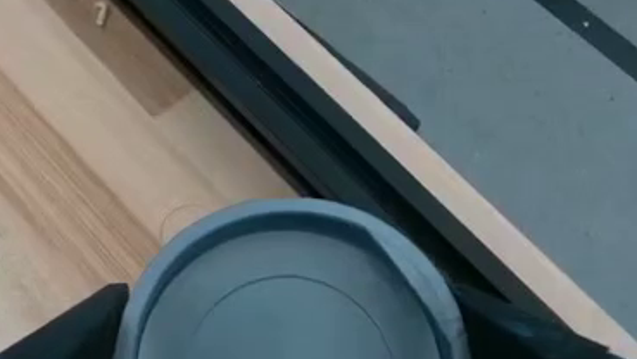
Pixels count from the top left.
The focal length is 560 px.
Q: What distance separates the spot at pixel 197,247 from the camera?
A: It's about 9.7 centimeters away.
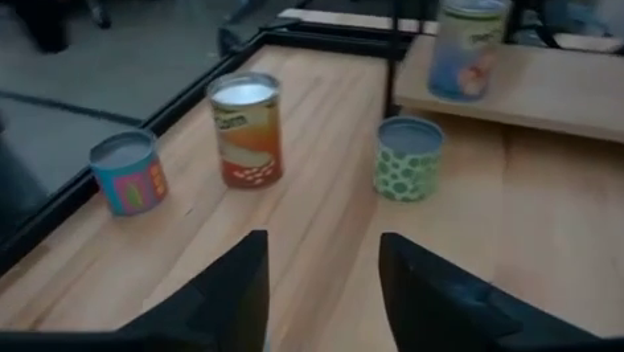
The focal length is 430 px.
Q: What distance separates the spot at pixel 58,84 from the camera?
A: It's about 272.3 centimeters away.
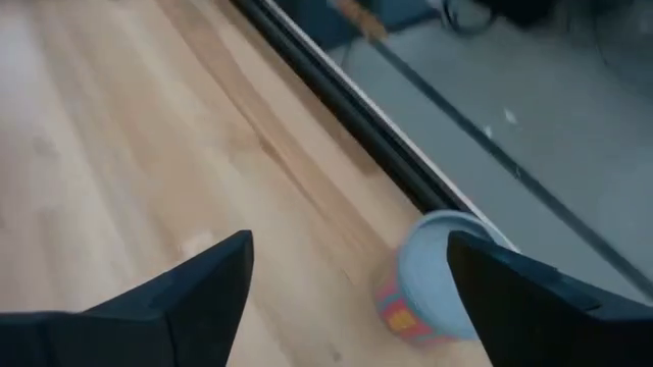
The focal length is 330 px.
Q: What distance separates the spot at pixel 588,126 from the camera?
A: It's about 139.5 centimeters away.
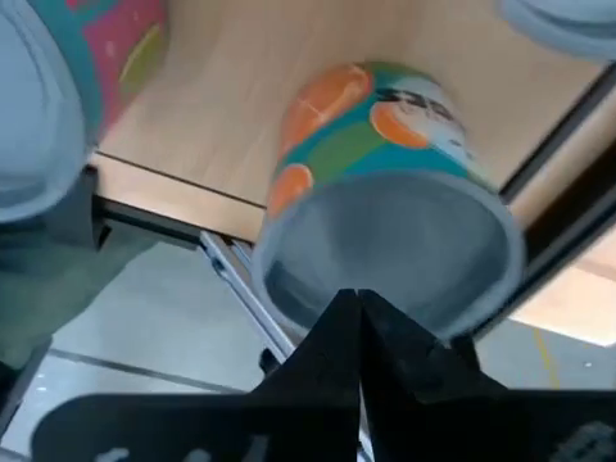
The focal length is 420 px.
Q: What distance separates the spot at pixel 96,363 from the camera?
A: It's about 203.5 centimeters away.
